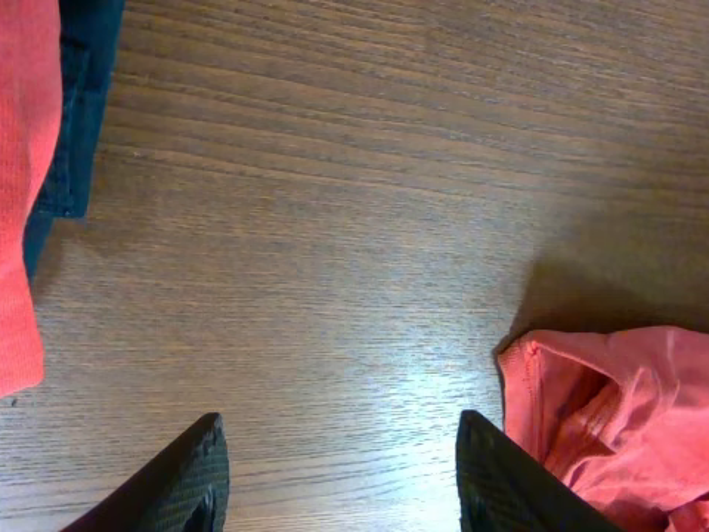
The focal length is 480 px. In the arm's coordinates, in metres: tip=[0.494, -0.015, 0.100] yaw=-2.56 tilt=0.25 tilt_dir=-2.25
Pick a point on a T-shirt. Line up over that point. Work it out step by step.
T-shirt: pixel (655, 430)
Going straight down, the gripper lands at: (279, 252)
Offset right in the image ≈ 0.208 m
Offset up in the image ≈ -0.117 m
Image right, in the arm's axes = (cos(yaw), sin(yaw)) = (cos(-2.56), sin(-2.56)) = (-0.836, -0.549)
Image up, in the arm's axes = (-sin(yaw), cos(yaw)) = (0.549, -0.836)
Move = offset right · image right + offset up · image up = 0.208 · (-0.836, -0.549) + (-0.117) · (0.549, -0.836) = (-0.238, -0.016) m
Target = tip + move = (0.494, -0.015) + (-0.238, -0.016) = (0.256, -0.031) m
Length of the move = √((-0.238)² + (-0.016)²) = 0.239 m
Lined up before moving (within 0.02 m)? 0.239 ≥ 0.02, so no
